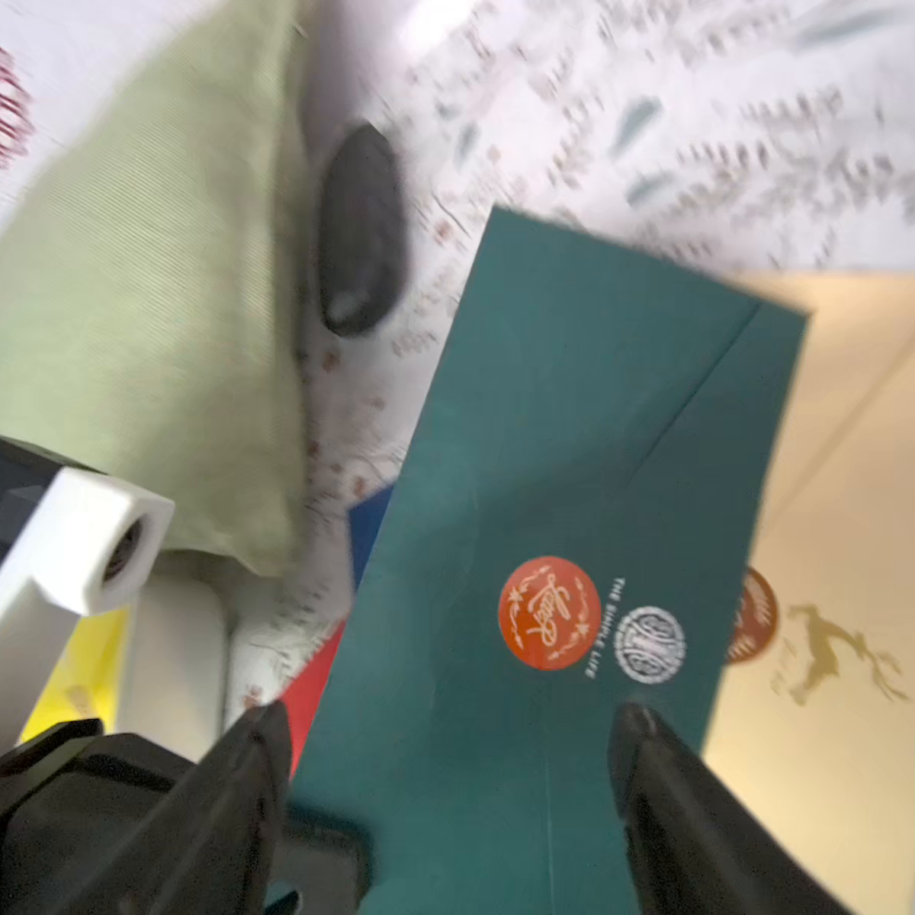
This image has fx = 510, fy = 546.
the cream envelope located at (x=914, y=376) distance from the orange round seal located at (x=548, y=601): 12.7 centimeters
the orange round seal located at (x=548, y=601) grip opening: 2.8 centimeters
